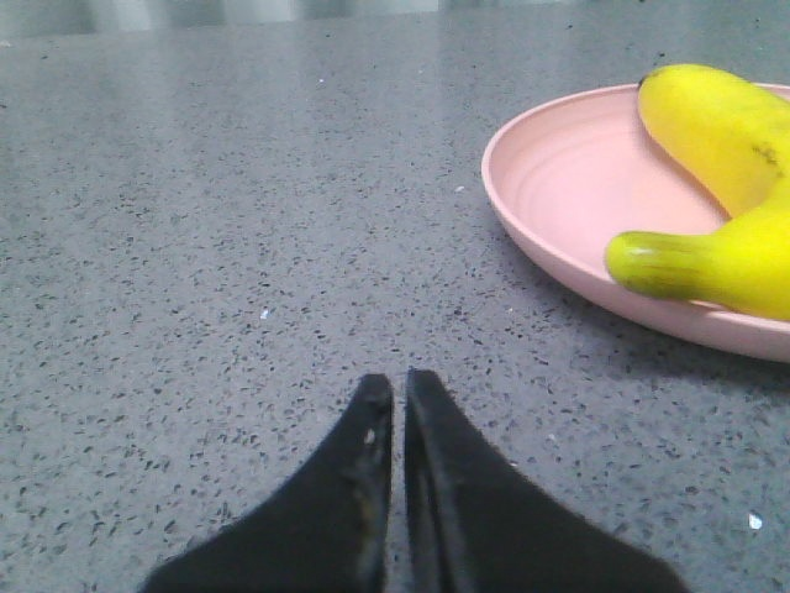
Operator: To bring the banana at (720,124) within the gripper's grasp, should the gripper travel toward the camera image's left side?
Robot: no
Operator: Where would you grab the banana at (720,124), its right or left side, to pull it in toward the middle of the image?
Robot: left
